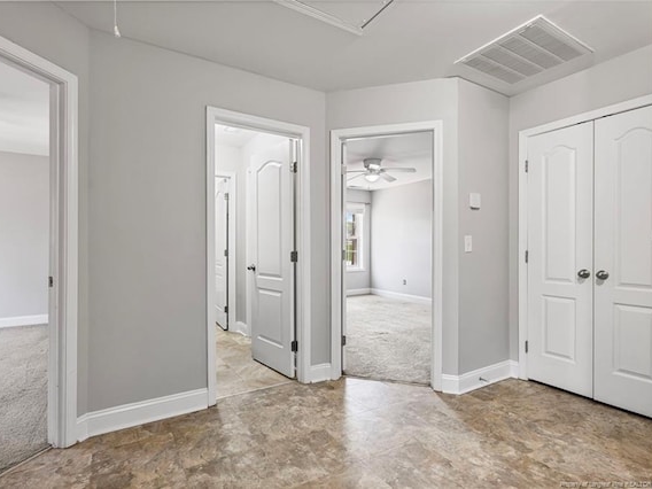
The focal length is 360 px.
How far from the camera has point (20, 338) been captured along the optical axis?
4.47 meters

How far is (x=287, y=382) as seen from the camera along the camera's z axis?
309 centimetres

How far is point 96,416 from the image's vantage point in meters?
2.20

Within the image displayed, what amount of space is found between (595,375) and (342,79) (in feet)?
9.84

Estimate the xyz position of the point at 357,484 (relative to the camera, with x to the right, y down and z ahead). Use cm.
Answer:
(15, 118, 178)

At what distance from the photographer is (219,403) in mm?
2677

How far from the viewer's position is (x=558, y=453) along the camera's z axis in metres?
2.07

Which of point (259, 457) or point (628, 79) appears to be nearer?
point (259, 457)

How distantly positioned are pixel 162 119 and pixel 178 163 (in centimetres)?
30

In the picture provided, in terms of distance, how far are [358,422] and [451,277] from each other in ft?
4.34

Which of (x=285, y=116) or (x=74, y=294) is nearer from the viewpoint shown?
(x=74, y=294)

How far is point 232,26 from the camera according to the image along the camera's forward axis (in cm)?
219

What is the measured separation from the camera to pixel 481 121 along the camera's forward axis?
10.1 feet

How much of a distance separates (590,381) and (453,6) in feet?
9.22

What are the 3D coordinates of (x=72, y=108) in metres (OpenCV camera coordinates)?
(-1.48, -0.80, 2.07)

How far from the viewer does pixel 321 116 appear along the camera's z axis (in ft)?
10.4

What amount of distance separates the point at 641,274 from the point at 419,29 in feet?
7.37

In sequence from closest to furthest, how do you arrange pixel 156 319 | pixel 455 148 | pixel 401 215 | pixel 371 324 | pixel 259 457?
pixel 259 457
pixel 156 319
pixel 455 148
pixel 371 324
pixel 401 215

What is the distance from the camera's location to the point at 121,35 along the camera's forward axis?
223cm

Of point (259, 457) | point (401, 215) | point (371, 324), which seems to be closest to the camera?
point (259, 457)

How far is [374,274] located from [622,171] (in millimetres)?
6506

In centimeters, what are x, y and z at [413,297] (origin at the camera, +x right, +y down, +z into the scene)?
(189, 115, 786)

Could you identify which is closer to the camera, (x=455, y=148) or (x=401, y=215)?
(x=455, y=148)
